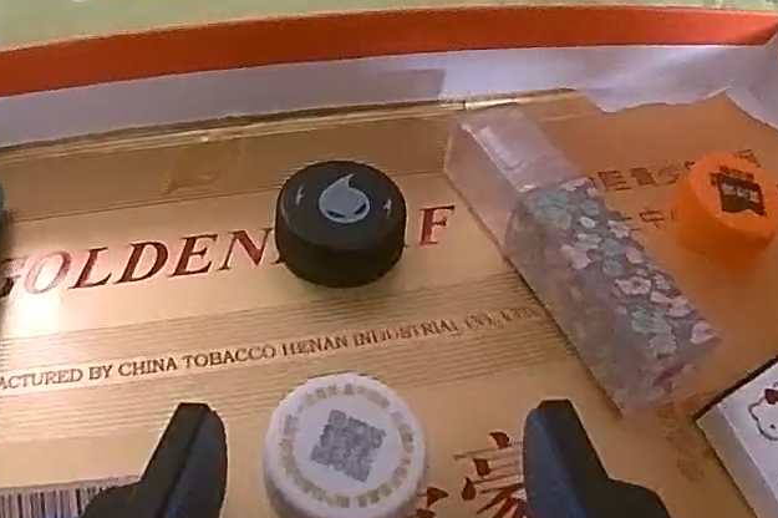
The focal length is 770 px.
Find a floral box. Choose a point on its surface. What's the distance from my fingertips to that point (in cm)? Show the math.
Where the fingertips would meet: pixel (379, 422), depth ~ 13.1 cm
Floral box: pixel (606, 294), depth ~ 14.9 cm
Ahead = object depth - fingertip depth = 14.9 - 13.1 = 1.8 cm
Right of the fingertips ~ 4.6 cm
Down from the fingertips ~ -2.0 cm
Straight-line distance = sqrt(ahead**2 + right**2 + down**2) = sqrt(1.8**2 + 4.6**2 + (-2.0)**2) = 5.3 cm
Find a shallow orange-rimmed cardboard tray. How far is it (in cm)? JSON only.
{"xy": [264, 51], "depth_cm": 18.5}
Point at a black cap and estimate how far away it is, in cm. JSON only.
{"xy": [341, 222], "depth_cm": 16.6}
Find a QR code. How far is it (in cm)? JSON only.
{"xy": [345, 465], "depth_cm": 12.8}
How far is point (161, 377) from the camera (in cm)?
14.8
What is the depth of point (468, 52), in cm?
20.1
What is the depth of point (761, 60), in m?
0.223
